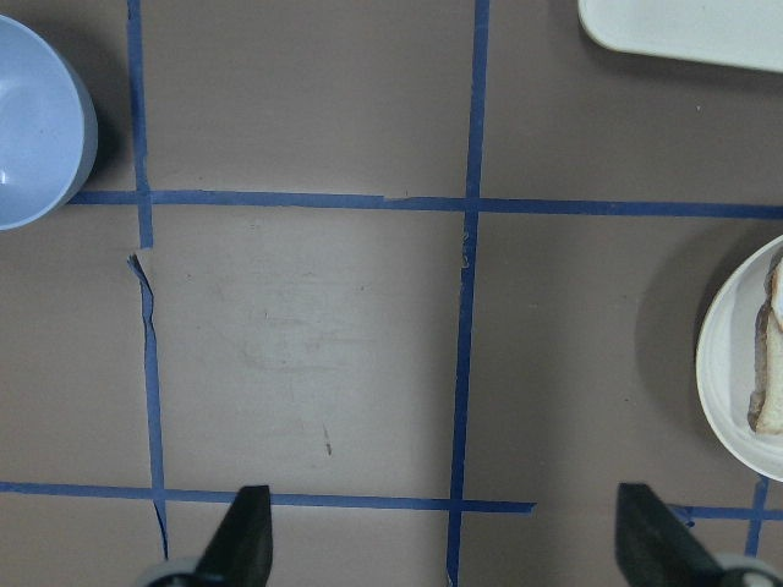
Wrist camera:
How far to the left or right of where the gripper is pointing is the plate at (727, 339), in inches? 9 inches to the right.
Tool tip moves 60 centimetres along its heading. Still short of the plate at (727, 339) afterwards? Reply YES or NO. NO.
